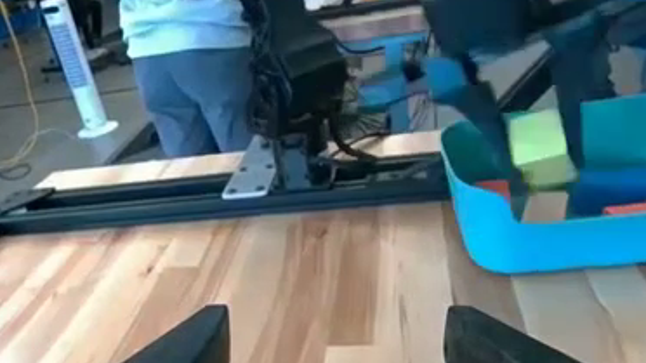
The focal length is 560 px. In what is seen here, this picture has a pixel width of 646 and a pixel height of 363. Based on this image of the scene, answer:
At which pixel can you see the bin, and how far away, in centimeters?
(601, 231), 38.9 centimeters

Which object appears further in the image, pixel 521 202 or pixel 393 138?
pixel 393 138

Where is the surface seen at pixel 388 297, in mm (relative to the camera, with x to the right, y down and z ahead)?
(49, 88, 420)

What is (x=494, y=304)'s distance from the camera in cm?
39.3

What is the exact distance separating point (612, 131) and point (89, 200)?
54.5 centimetres

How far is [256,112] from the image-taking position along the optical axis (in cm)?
56.1

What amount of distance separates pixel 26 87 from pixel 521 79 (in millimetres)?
5053

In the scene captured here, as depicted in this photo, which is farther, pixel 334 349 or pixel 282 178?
pixel 282 178

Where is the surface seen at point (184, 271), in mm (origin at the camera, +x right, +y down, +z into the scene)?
(-125, 82, 499)

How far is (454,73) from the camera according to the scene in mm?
338

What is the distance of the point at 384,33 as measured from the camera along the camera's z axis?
1.474 meters

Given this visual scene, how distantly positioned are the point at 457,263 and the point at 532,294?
6.5 cm

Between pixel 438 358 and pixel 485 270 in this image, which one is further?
pixel 485 270

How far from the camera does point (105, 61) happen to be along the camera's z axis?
16.410ft

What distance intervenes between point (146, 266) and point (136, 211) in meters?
0.102

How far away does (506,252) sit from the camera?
1.321 ft

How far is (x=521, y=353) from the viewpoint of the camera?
3.26 inches

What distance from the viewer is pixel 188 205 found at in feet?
1.921
